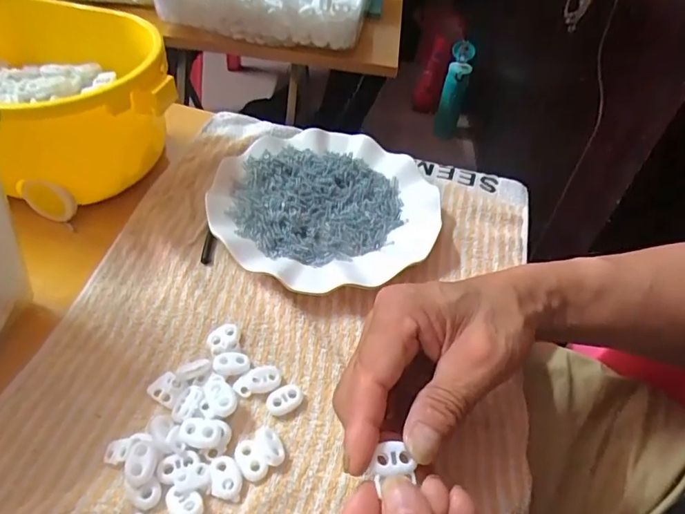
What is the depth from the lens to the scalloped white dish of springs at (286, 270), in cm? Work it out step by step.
Edges: (205, 211), (440, 211)
True size across the line of sight: about 19.5 cm
Size in pixels = 440 - 205 = 235 px
Focal length: about 490 px
Depth = focal length * true size / size in pixels = 490 * 19.5 / 235 = 40.7 cm
